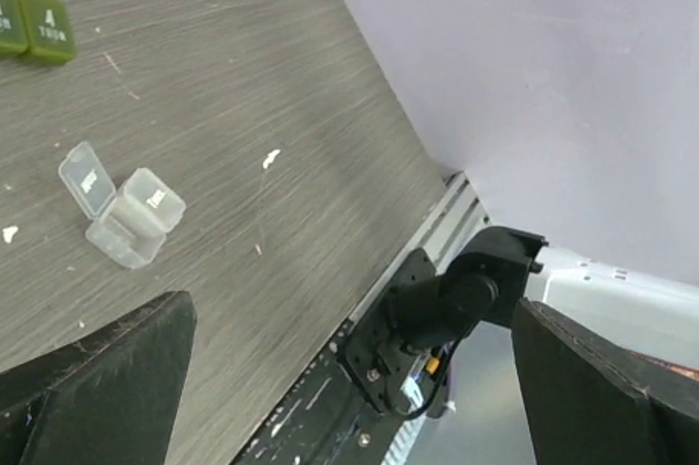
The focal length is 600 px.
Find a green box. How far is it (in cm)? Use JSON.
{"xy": [45, 14], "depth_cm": 35.8}
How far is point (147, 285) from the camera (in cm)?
38.2
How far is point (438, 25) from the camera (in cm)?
72.9
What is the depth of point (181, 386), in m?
0.141
